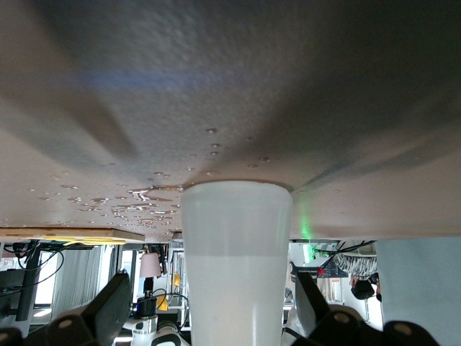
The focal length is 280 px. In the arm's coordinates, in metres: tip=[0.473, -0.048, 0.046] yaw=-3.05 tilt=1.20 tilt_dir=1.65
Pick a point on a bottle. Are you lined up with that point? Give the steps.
Bottle: at (234, 259)
Spot straight below the gripper: (216, 190)
Offset right in the image ≈ 0.011 m
Offset up in the image ≈ 0.019 m, after correcting for the viewing angle (in raw pixels, the point is below the landing spot)
Image right, in the arm's axes = (cos(yaw), sin(yaw)) = (cos(-3.05), sin(-3.05)) = (-0.996, -0.091)
Image up, in the arm's axes = (-sin(yaw), cos(yaw)) = (0.091, -0.996)
Move = offset right × image right + offset up × image up = 0.011 × (-0.996, -0.091) + 0.019 × (0.091, -0.996) = (-0.009, -0.020) m
New position = tip + move = (0.473, -0.048) + (-0.009, -0.020) = (0.464, -0.068) m
Distance to move = √((-0.009)² + (-0.020)²) = 0.022 m
Lined up (within 0.02 m)? 0.022 ≥ 0.02, so no
